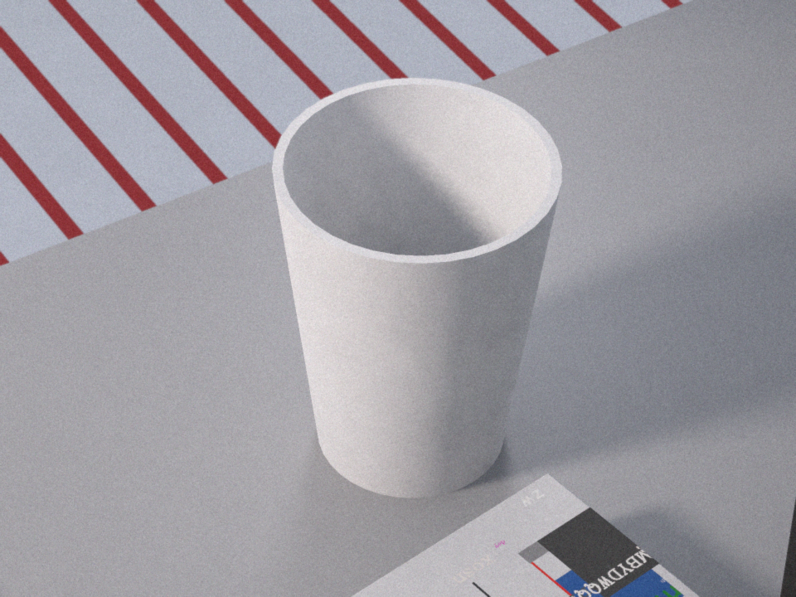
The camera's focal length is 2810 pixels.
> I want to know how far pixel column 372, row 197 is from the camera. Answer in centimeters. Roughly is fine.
83
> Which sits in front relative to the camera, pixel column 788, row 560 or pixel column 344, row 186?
pixel column 788, row 560
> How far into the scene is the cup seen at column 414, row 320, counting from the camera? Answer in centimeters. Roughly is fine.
77
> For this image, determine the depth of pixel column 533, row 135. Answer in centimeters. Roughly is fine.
80
